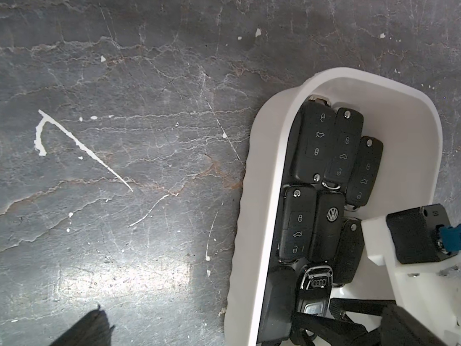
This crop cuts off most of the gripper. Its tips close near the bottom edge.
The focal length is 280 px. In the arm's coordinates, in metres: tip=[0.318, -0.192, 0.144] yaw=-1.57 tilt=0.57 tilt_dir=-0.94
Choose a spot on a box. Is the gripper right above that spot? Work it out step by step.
Box: at (410, 137)
Where the gripper would land: (165, 217)
Offset right in the picture: about 0.206 m
Offset up in the picture: about 0.052 m
Picture right, in the arm's axes = (cos(yaw), sin(yaw)) = (cos(-1.57), sin(-1.57)) = (0.001, -1.000)
Picture up, in the arm's axes = (-sin(yaw), cos(yaw)) = (1.000, 0.001)
Move = offset right * picture right + offset up * picture up = 0.206 * (0.001, -1.000) + 0.052 * (1.000, 0.001) = (0.052, -0.206) m
Target = tip + move = (0.318, -0.192) + (0.052, -0.206) = (0.370, -0.398) m
Distance to move = sqrt(0.052^2 + (-0.206)^2) = 0.212 m
Lined up (within 0.02 m)? 0.212 >= 0.02, so no
